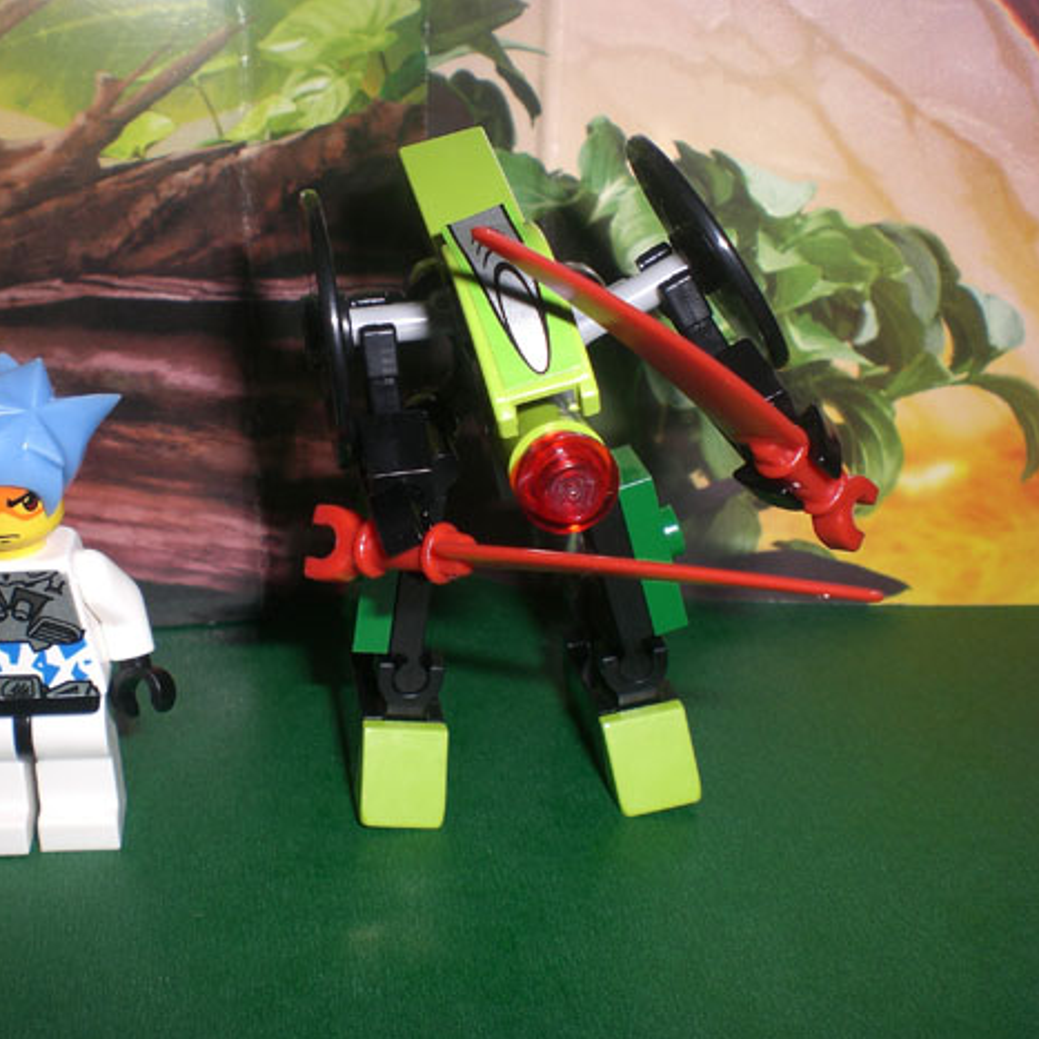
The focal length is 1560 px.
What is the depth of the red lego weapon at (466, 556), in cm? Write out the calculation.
Edges: (302, 567), (882, 592)
Physical size ≈ 5.0 cm
Size in the image = √((882 - 302)² + (592 - 567)²) = 581 px
Distance from the camera = focal length × physical size / size in the image = 1560 × 5.0 / 581 = 13.4 cm
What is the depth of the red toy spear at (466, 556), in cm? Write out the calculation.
Edges: (302, 567), (882, 592)
Physical size ≈ 5.0 cm
Size in the image = √((882 - 302)² + (592 - 567)²) = 581 px
Distance from the camera = focal length × physical size / size in the image = 1560 × 5.0 / 581 = 13.4 cm
